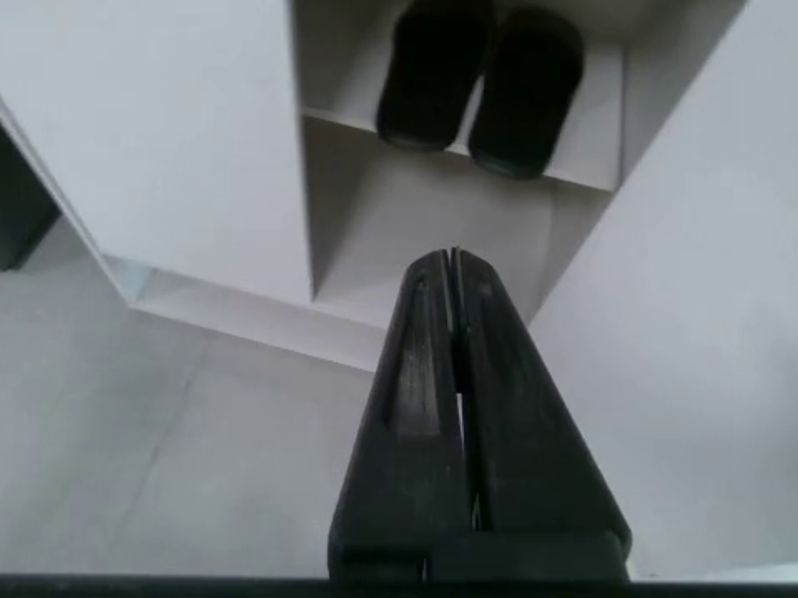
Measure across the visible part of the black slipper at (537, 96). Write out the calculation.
Real span ~ 8.9 cm
Edges: (486, 79), (569, 107)
Span in the image = sqrt((569 - 486)**2 + (107 - 79)**2) = 88 px
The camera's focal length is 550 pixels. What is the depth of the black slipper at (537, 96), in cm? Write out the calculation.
Distance from the camera = focal length * real span / span in the image = 550 * 8.9 / 88 = 55.6 cm
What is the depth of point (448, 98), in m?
0.562
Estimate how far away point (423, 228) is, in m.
0.800
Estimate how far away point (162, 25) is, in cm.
41.5
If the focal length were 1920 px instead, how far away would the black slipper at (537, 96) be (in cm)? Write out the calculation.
Distance from the camera = focal length * real span / span in the image = 1920 * 8.9 / 88 = 194.2 cm
